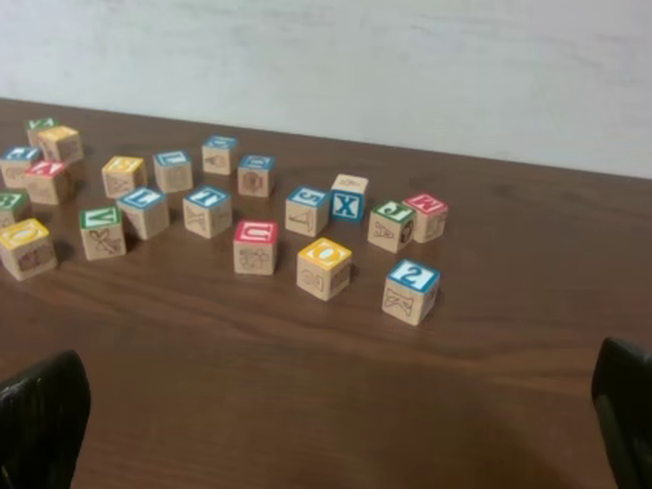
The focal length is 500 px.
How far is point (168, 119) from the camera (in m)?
0.650
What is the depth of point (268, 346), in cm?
32.6
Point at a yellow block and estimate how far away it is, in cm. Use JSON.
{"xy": [22, 232], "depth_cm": 36.5}
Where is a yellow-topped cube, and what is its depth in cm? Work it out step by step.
Pixel: (323, 257)
Edges: (299, 256), (348, 281)
Size in pixels = sqrt((348 - 299)^2 + (281 - 256)^2) = 55 px
Physical size: about 4.3 cm
Depth = focal length * physical size / size in pixels = 500 * 4.3 / 55 = 39.1 cm
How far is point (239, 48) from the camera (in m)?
0.596
